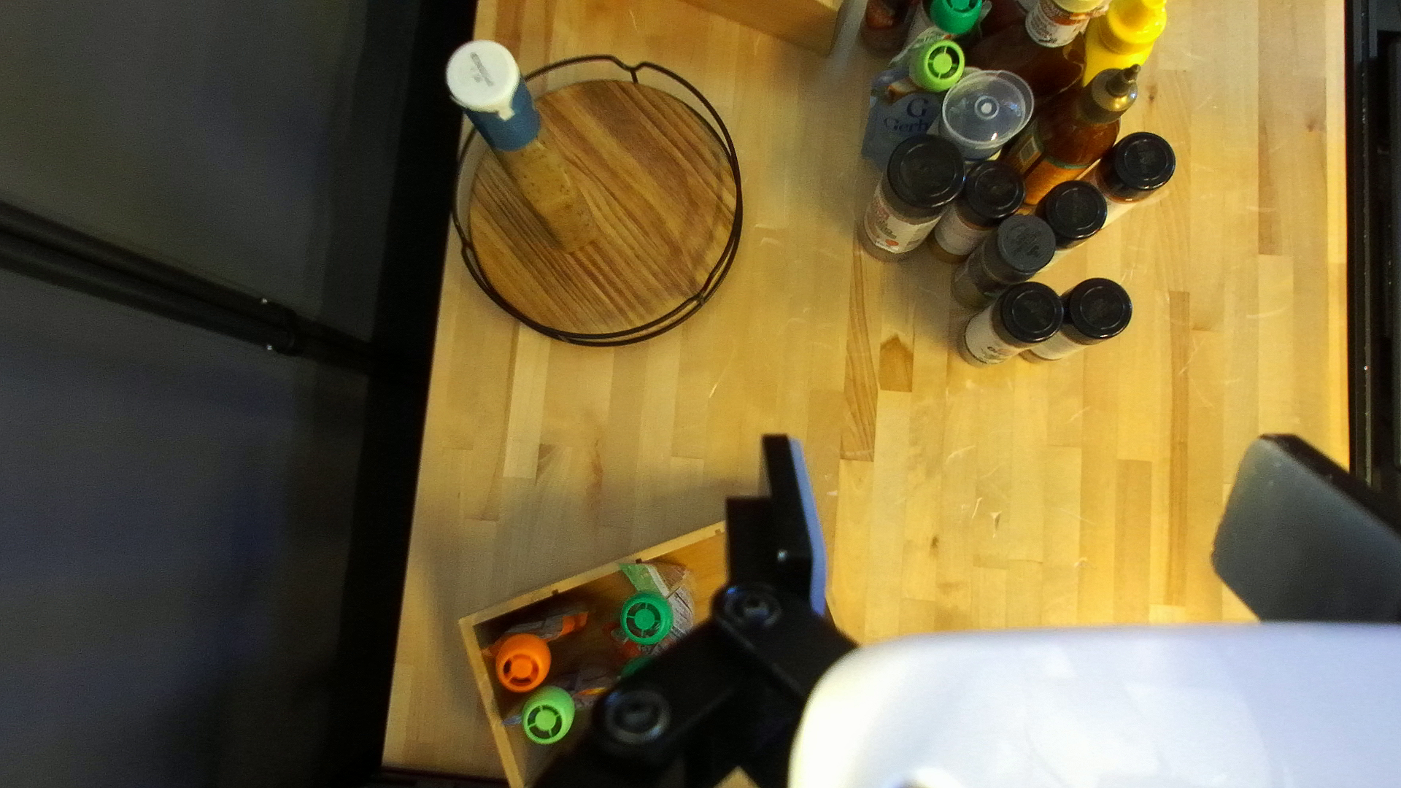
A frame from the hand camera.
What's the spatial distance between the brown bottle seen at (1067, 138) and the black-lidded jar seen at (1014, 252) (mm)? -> 94 millimeters.
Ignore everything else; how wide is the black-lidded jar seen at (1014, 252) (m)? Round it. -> 0.04 meters.
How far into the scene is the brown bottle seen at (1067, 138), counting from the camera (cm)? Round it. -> 55 centimeters.
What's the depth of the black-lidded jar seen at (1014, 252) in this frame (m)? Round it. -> 0.54 meters.
